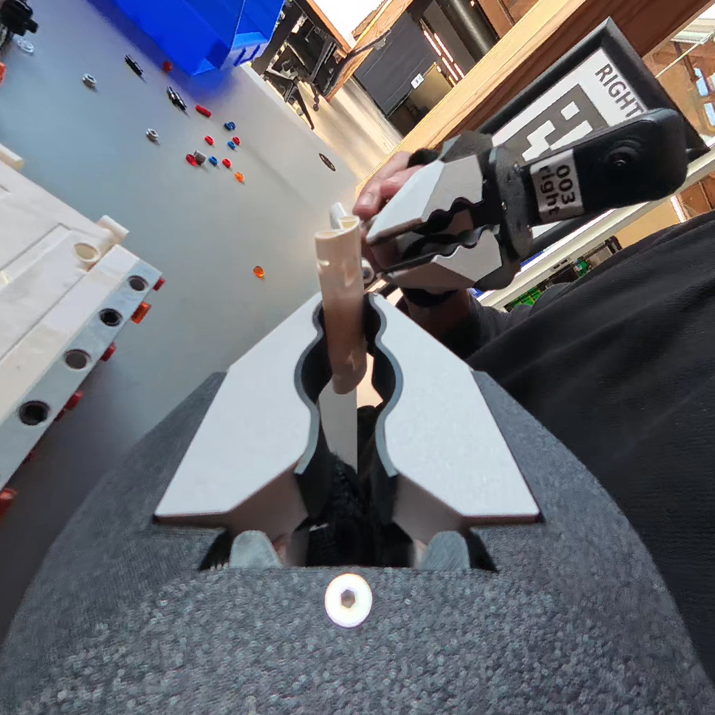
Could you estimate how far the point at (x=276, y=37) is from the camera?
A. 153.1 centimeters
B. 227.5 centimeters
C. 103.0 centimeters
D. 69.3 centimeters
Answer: B
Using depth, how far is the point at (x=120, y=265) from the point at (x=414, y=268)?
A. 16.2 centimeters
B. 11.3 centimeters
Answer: B
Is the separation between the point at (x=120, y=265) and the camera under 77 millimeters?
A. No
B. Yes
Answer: A
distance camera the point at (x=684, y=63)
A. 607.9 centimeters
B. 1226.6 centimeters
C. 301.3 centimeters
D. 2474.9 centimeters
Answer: C
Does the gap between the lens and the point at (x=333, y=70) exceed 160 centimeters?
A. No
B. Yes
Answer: B
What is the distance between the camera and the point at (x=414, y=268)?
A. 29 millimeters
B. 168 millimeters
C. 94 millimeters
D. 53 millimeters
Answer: B
